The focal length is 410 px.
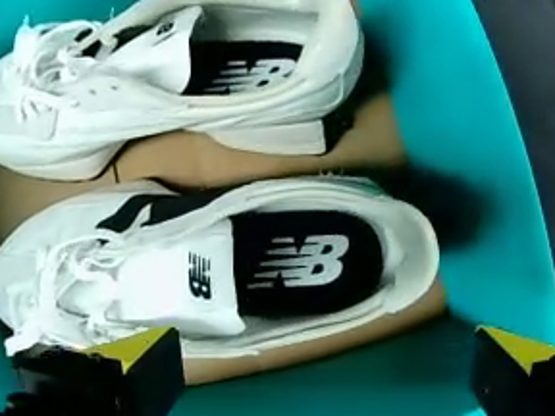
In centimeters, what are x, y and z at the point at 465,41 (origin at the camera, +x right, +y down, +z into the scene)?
(8.3, -7.5, 15.7)

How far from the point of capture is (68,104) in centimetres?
19.1

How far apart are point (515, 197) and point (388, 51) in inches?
5.81

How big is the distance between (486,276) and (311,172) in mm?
138

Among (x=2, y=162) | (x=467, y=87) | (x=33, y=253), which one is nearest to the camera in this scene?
(x=467, y=87)

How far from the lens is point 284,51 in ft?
0.788

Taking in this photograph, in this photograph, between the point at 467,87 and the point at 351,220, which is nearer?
the point at 467,87

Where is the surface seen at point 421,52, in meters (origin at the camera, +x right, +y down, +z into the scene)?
(0.080, -0.088, 0.206)

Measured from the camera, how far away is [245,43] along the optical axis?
0.798 ft

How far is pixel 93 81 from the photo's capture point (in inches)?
6.96

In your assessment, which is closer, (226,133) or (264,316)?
(264,316)

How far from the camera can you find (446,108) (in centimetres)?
19.9

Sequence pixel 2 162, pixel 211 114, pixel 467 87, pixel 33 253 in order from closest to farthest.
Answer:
pixel 467 87 < pixel 211 114 < pixel 33 253 < pixel 2 162

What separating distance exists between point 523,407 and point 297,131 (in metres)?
0.208

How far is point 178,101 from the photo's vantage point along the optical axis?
7.30 inches

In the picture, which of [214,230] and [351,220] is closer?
[214,230]

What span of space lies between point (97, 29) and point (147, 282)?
0.139 m

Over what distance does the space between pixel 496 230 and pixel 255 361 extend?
18.6cm

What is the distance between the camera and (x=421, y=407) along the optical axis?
164 mm

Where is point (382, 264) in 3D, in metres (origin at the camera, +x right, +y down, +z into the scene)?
(0.059, 0.032, 0.221)

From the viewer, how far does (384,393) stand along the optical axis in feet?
0.629

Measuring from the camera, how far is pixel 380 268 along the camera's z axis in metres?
0.223

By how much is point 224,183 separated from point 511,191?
18.8cm
